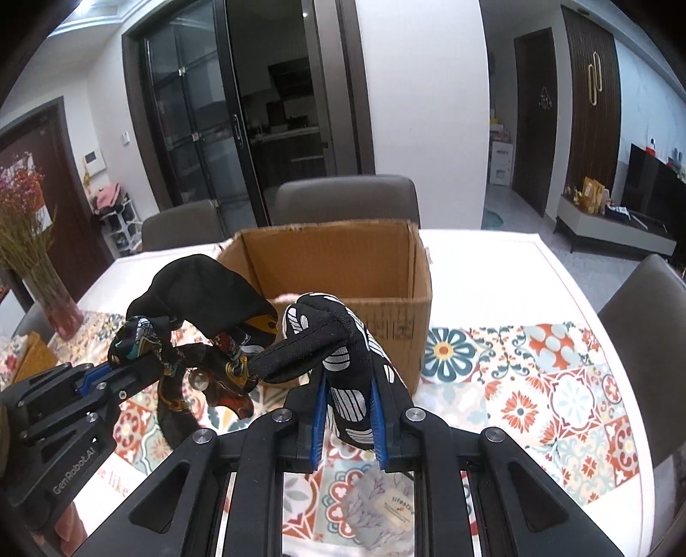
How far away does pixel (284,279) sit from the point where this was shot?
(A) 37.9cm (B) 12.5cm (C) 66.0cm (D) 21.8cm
A
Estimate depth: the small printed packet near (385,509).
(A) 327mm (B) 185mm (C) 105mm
B
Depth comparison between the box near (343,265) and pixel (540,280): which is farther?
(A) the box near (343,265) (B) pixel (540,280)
B
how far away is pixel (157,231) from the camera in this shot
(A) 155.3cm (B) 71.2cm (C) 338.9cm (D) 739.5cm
B
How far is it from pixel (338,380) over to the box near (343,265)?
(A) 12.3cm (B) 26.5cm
B
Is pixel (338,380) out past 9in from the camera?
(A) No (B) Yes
A
